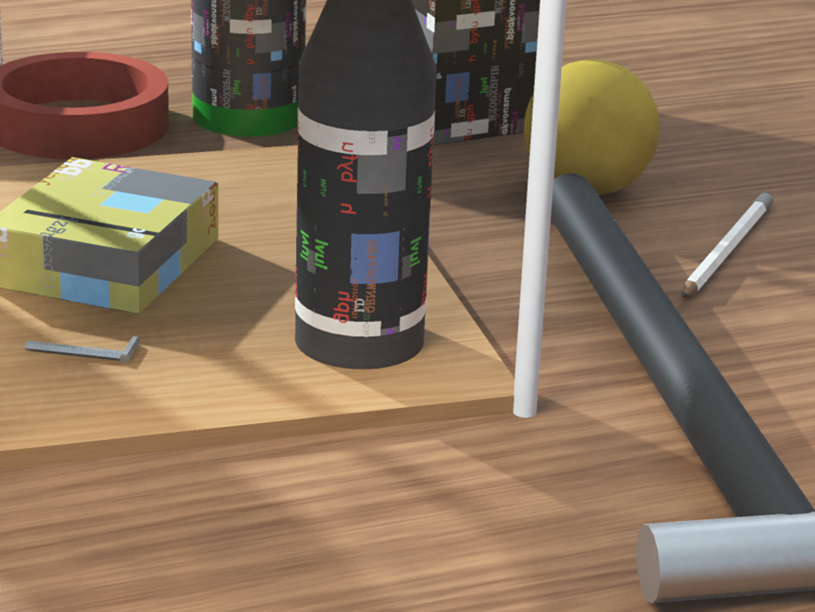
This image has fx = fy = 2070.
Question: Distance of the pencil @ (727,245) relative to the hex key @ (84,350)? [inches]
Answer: I'd say 12.2 in.

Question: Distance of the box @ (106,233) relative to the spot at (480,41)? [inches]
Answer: I'd say 10.7 in.

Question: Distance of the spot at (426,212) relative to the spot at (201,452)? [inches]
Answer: I'd say 5.2 in.

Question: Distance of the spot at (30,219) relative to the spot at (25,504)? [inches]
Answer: I'd say 6.9 in.

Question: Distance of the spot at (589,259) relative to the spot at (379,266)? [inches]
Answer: I'd say 5.4 in.

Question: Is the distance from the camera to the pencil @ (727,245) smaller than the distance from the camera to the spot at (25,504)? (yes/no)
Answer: No

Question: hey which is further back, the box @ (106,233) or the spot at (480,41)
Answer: The spot at (480,41) is deeper.

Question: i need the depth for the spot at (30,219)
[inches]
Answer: The spot at (30,219) sits about 34.9 in away.

